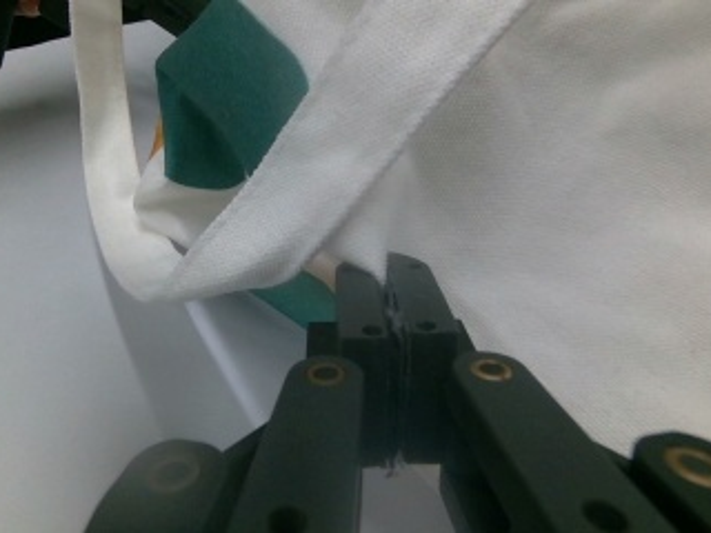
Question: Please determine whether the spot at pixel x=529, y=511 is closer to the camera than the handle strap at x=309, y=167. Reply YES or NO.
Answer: YES.

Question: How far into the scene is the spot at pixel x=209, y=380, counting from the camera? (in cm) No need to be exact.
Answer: Approximately 16 centimetres.

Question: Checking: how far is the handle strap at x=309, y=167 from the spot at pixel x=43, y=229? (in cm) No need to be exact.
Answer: About 18 centimetres.

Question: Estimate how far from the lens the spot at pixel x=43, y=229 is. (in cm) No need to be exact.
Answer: 22 centimetres from the camera.

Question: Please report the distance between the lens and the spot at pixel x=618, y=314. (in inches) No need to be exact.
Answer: Somewhere near 5 inches.

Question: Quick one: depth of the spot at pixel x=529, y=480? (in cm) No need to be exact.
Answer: 5 centimetres from the camera.

